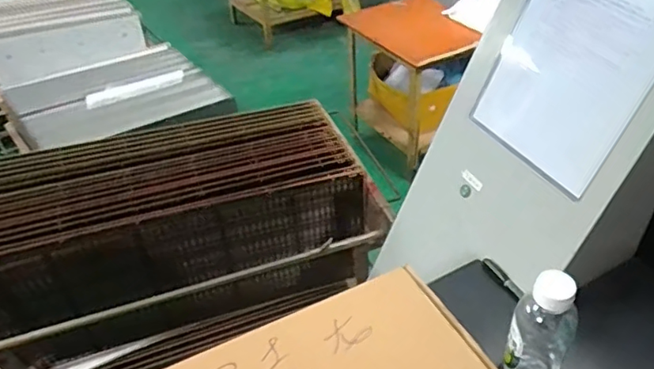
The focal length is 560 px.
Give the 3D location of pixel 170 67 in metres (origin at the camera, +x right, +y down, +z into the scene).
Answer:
(-0.384, -0.291, 1.554)

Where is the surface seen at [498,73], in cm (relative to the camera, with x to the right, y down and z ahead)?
(23.8, -15.2, 75.5)

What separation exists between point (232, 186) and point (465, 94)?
1.370ft

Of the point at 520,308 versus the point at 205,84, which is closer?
the point at 520,308

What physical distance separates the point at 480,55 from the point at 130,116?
932 mm

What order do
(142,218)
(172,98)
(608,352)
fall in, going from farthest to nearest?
(172,98), (142,218), (608,352)

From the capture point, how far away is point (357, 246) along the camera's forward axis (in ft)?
3.273

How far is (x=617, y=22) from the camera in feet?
2.032

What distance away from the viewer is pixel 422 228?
33.90 inches

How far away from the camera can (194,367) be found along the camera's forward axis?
56.7cm

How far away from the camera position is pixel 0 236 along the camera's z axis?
3.040 feet

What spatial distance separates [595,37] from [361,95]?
5.842 feet

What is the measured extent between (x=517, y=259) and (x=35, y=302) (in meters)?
0.737

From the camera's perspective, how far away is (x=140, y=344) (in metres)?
1.042

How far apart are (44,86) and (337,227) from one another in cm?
97.0

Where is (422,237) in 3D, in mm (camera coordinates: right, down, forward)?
(152, 84, 857)

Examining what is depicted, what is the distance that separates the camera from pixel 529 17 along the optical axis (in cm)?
71.5

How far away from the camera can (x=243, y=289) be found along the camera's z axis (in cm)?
105.7

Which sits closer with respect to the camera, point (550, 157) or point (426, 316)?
point (426, 316)

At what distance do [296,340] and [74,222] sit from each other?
1.621ft

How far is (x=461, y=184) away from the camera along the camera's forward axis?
2.630 feet

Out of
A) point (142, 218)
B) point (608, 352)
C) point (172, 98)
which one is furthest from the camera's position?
point (172, 98)

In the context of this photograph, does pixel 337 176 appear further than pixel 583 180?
Yes
